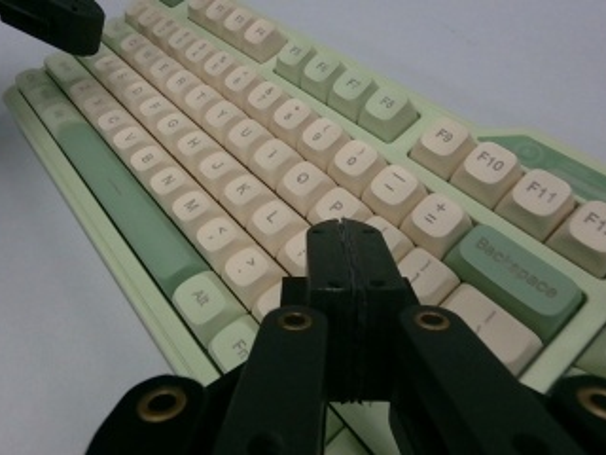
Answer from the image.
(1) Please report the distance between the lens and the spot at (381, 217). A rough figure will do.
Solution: 14 centimetres
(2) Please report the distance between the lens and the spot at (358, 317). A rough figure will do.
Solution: 8 centimetres
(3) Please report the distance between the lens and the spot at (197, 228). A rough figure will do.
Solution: 15 centimetres
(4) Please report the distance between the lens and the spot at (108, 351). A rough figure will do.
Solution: 16 centimetres
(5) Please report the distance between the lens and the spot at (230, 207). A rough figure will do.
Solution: 16 centimetres
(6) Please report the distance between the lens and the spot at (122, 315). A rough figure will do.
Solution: 17 centimetres
